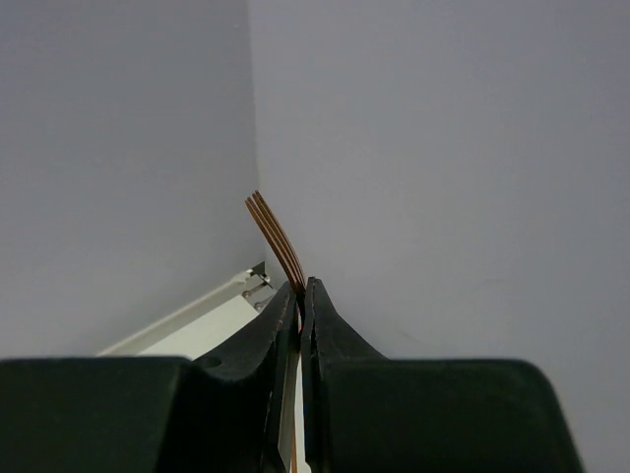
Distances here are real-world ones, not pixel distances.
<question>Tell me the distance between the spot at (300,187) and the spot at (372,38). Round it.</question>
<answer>Around 19 cm</answer>
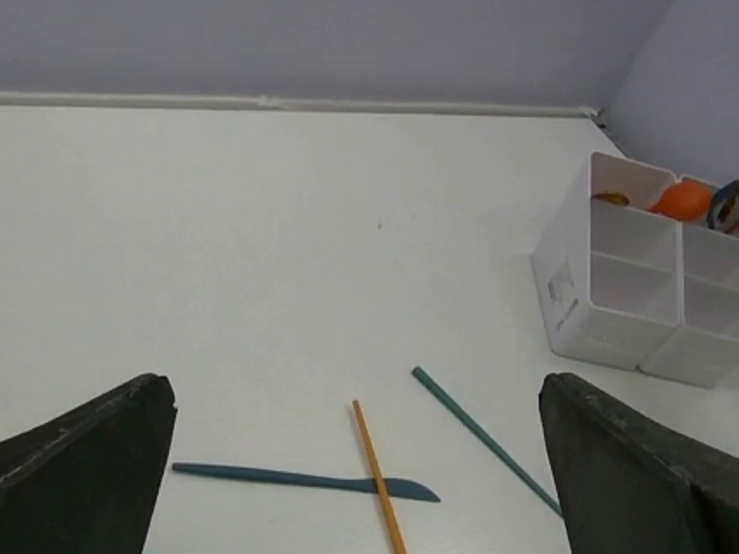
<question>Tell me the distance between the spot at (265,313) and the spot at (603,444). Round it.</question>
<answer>Around 46 cm</answer>
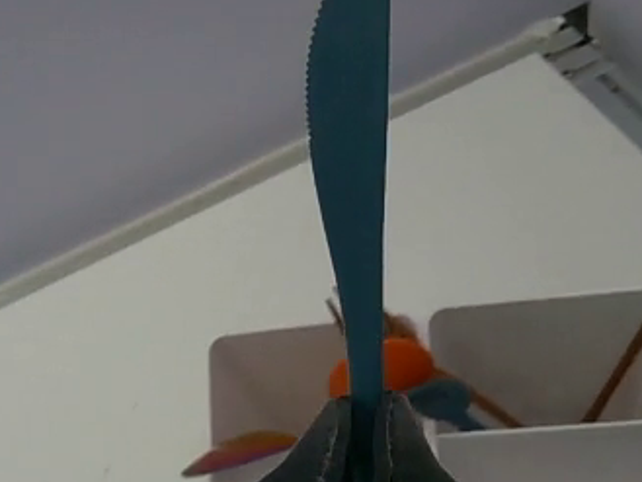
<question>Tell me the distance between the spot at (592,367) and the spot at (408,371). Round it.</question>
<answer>Around 8 cm</answer>
